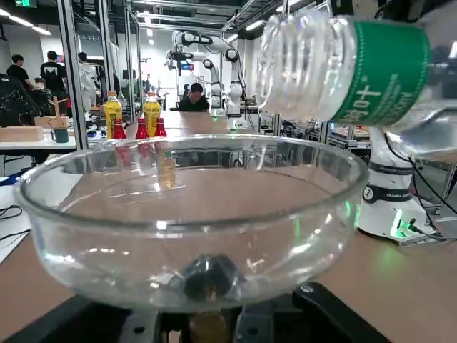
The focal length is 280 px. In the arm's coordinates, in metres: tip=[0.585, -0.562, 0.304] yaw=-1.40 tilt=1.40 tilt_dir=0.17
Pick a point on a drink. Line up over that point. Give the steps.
Drink: pixel (345, 71)
Going straight down, the gripper lands: below the image
Offset right in the image ≈ 0.074 m
Offset up in the image ≈ 0.043 m
Image right, in the arm's axes = (cos(yaw), sin(yaw)) = (cos(-1.40), sin(-1.40)) = (0.170, -0.985)
Image up, in the arm's axes = (-sin(yaw), cos(yaw)) = (0.985, 0.170)
Move = offset right × image right + offset up × image up = 0.074 × (0.170, -0.985) + 0.043 × (0.985, 0.170) = (0.055, -0.066) m
Target = tip + move = (0.585, -0.562) + (0.055, -0.066) = (0.640, -0.628) m
Distance to move = √(0.055² + (-0.066)²) = 0.086 m
Lined up before the move (within 0.02 m)? 0.086 ≥ 0.02, so no
